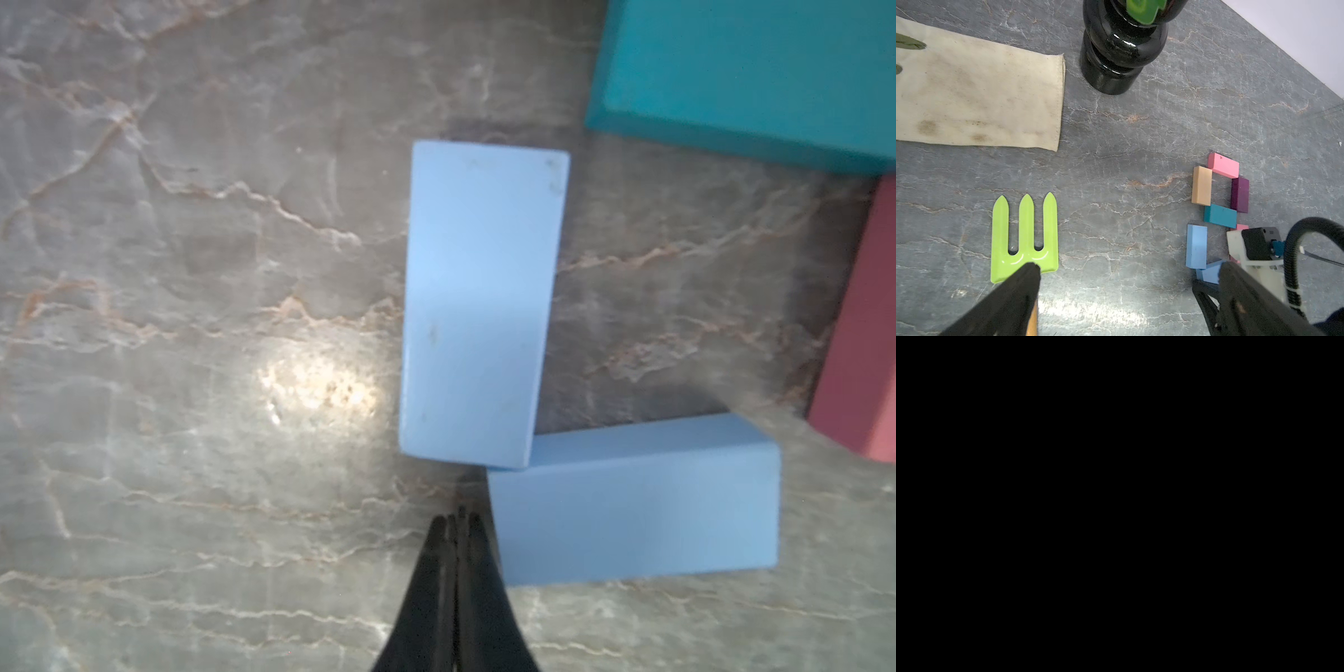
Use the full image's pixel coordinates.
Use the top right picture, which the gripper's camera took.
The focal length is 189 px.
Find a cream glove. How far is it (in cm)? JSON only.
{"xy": [956, 93], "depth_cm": 21.5}
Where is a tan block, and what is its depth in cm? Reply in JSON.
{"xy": [1201, 185], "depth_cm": 31.7}
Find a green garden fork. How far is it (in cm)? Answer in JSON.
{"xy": [1024, 238], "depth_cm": 22.2}
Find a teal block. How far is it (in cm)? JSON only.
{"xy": [1220, 216], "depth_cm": 32.2}
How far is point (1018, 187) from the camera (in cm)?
23.2
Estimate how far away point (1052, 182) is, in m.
0.246
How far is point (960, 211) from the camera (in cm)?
20.8
